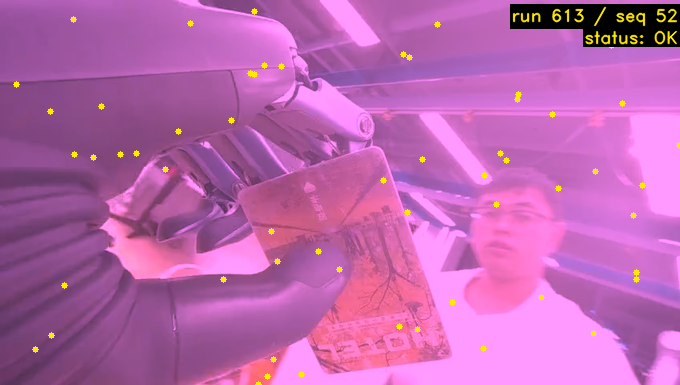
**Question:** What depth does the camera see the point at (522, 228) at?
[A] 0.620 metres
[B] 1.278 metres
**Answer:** A

